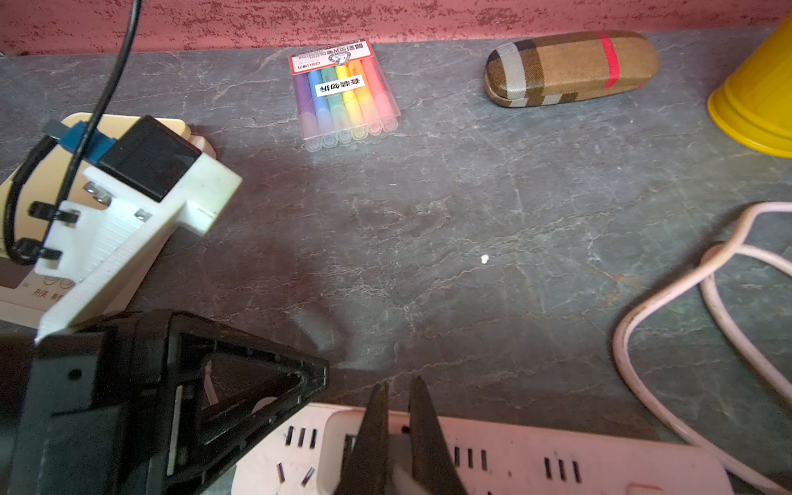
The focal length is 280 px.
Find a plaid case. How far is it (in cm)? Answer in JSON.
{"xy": [576, 66], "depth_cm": 25.6}
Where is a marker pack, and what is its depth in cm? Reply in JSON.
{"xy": [347, 109], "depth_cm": 27.4}
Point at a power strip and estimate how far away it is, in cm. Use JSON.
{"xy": [507, 458], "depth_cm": 13.0}
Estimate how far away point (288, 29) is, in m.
0.373
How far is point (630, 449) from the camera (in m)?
0.130
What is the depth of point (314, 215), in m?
0.237
